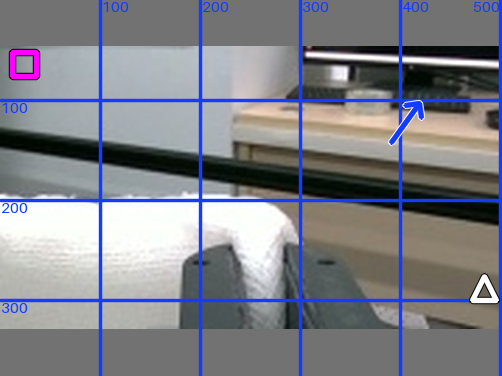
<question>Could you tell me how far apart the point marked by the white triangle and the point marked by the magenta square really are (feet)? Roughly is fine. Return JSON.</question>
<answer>{"value_ft": 4}</answer>
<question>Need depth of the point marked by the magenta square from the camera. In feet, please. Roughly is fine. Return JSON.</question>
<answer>{"value_ft": 5}</answer>
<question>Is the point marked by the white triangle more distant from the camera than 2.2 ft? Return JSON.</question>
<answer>{"value": true}</answer>
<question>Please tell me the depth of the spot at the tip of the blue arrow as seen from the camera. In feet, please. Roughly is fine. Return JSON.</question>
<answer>{"value_ft": 5}</answer>
